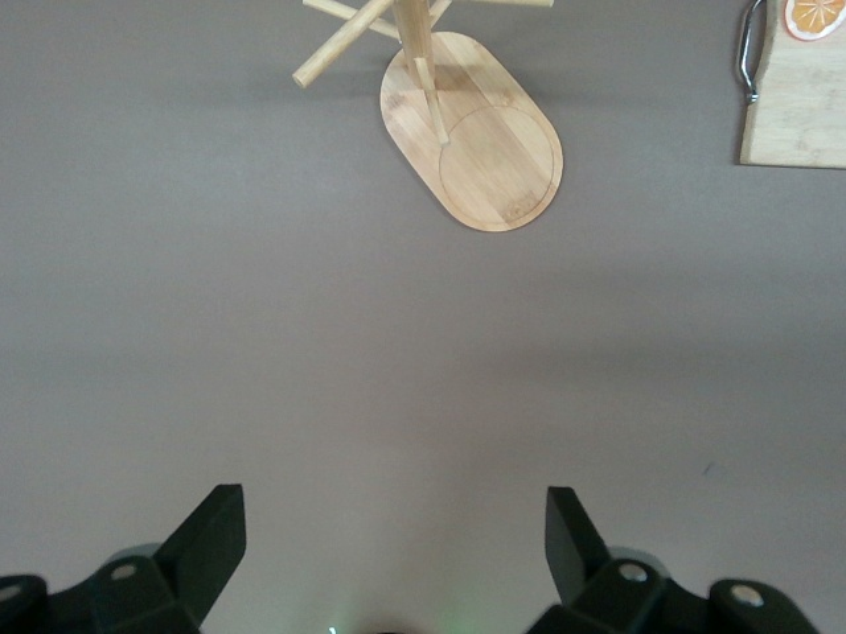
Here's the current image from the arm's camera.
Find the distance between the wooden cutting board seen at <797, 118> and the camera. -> That's 0.512 metres.
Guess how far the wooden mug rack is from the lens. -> Looks like 0.527 metres.
